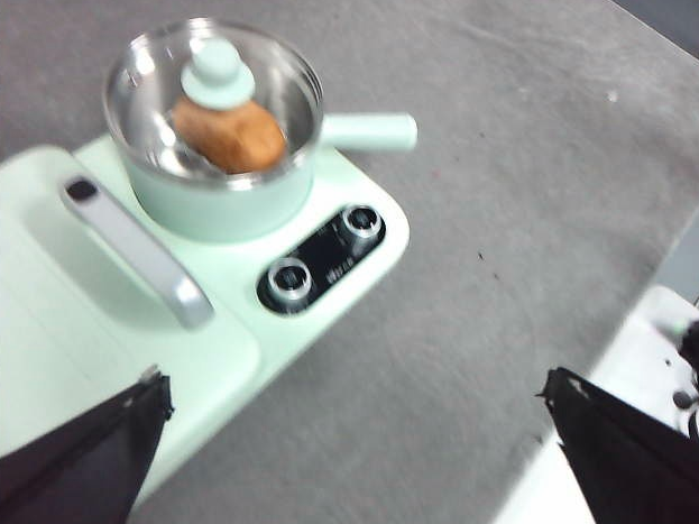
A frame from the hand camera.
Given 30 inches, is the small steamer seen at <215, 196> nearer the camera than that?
yes
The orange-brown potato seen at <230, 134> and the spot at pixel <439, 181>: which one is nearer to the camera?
the orange-brown potato seen at <230, 134>
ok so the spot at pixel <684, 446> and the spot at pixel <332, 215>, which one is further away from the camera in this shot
the spot at pixel <332, 215>
